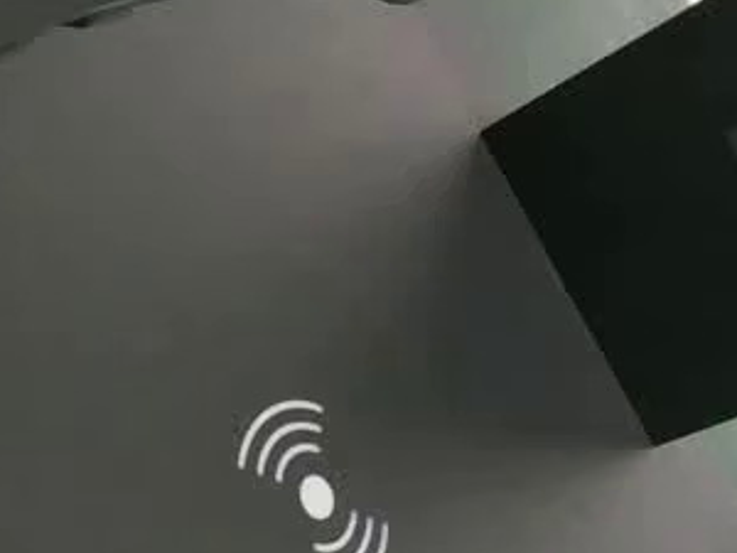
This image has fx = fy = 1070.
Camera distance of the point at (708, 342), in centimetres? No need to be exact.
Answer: 39 centimetres
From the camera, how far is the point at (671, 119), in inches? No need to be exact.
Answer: 15 inches
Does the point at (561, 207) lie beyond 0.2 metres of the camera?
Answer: Yep
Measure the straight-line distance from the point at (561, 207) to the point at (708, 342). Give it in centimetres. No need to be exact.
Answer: 8 centimetres
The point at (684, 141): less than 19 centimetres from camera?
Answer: Nope
